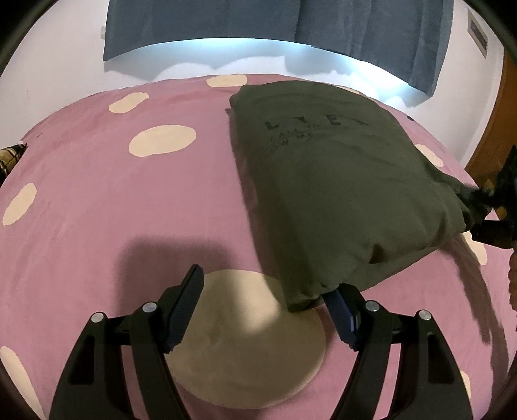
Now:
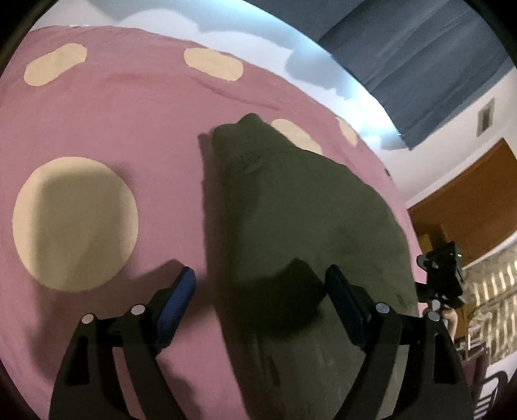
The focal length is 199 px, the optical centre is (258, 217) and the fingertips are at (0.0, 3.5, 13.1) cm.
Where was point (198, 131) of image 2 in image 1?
[222, 106]
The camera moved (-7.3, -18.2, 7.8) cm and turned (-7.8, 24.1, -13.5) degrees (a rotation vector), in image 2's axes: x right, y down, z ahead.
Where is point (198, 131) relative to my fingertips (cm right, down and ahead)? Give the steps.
Match in image 1: (222, 106)
Lens distortion: too large to triangulate
Depth ≈ 15.8 cm
Right of the camera ≈ -5.3 cm
Down from the camera ≈ -7.5 cm
Offset = (right, down, depth) - fingertips = (-5.3, -7.5, 15.8) - (0.0, 3.5, 13.1) = (-5.3, -11.0, 2.7) cm
Would the fingertips close on that exact spot? no
